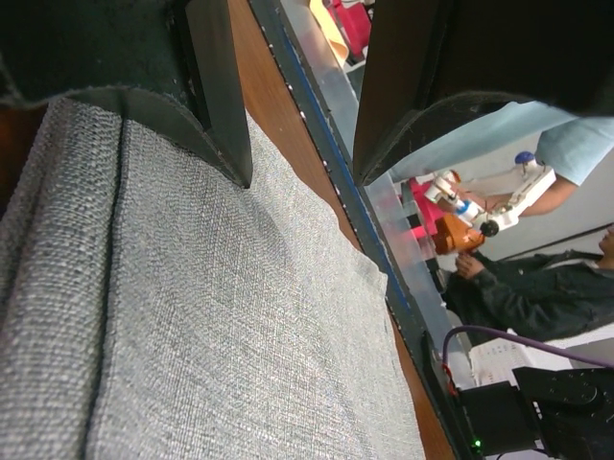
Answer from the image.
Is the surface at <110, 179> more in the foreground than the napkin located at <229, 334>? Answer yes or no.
Yes.

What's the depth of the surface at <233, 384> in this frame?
9.4 cm.

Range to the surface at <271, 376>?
11.1 cm.

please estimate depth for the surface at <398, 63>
8.4 cm.

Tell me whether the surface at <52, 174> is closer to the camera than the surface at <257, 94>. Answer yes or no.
Yes.

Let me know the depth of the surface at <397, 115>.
8.5 cm.

